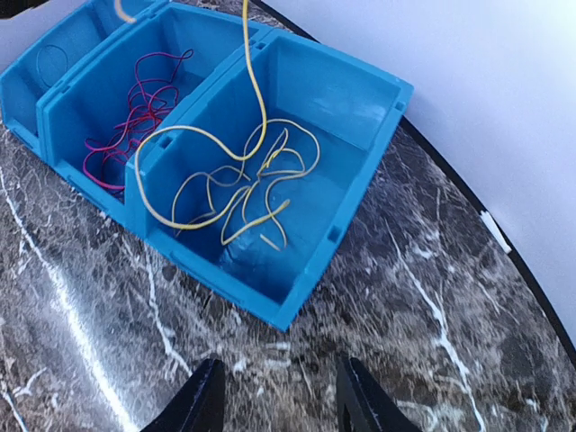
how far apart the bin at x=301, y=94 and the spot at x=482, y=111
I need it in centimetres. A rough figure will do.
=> Approx. 21 cm
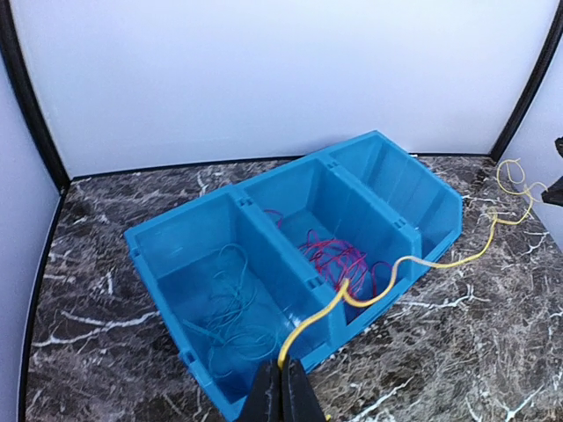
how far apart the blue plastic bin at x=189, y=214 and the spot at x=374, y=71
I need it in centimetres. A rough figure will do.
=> Approx. 45 cm
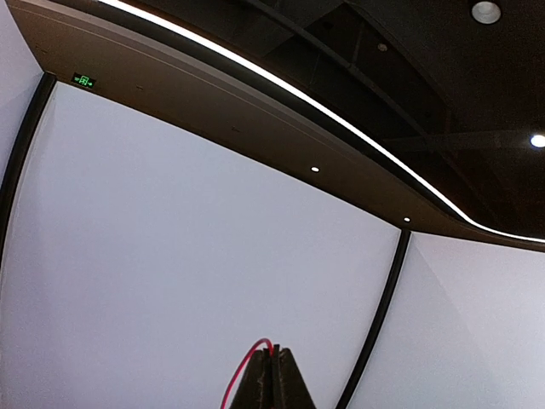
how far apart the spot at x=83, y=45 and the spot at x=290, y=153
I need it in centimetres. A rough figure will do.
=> Approx. 269 cm
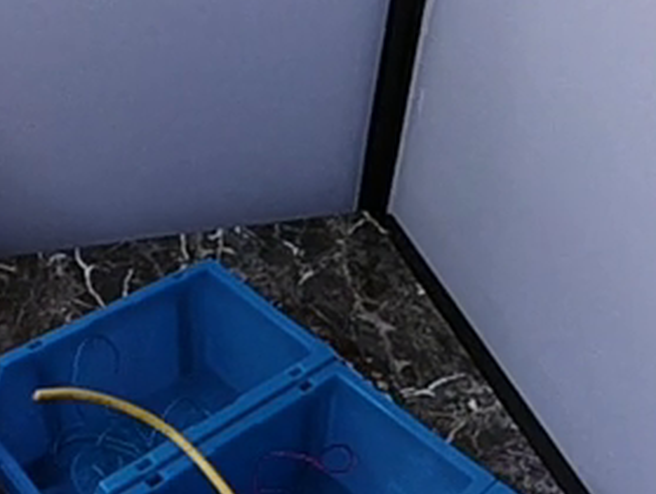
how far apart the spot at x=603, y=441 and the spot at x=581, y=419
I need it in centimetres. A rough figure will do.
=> Approx. 3 cm
